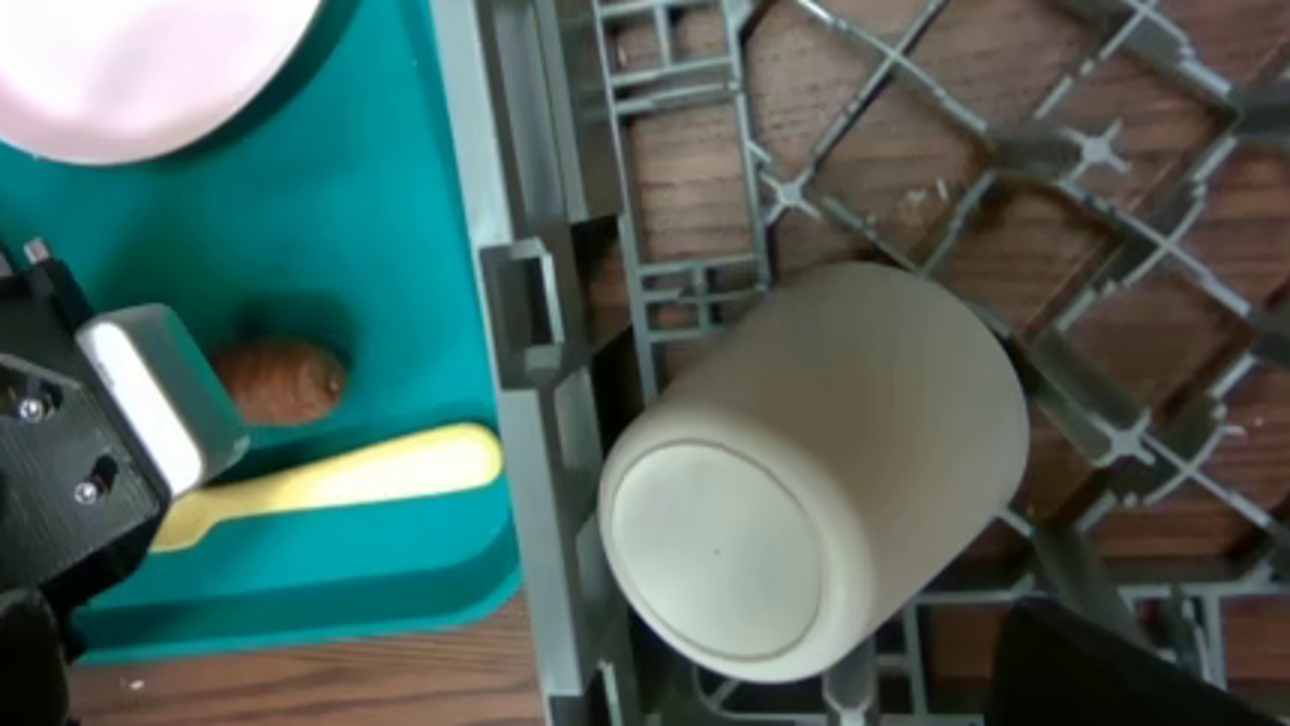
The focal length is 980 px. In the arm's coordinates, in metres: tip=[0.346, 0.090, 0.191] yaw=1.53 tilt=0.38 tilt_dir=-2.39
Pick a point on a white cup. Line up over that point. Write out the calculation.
White cup: pixel (814, 469)
Where the gripper would land: (660, 395)
Error right in the image ~ 0.028 m
Error up in the image ~ -0.007 m
Image right, in the arm's axes = (cos(yaw), sin(yaw)) = (cos(1.53), sin(1.53)) = (0.041, 0.999)
Image up, in the arm's axes = (-sin(yaw), cos(yaw)) = (-0.999, 0.041)
Move = error right * image right + error up * image up = 0.028 * (0.041, 0.999) + (-0.007) * (-0.999, 0.041) = (0.008, 0.028) m
Target = tip + move = (0.346, 0.090) + (0.008, 0.028) = (0.354, 0.118) m
Distance to move = sqrt(0.008**2 + 0.028**2) = 0.029 m
Already lined up (within 0.02 m)? 0.029 >= 0.02, so no
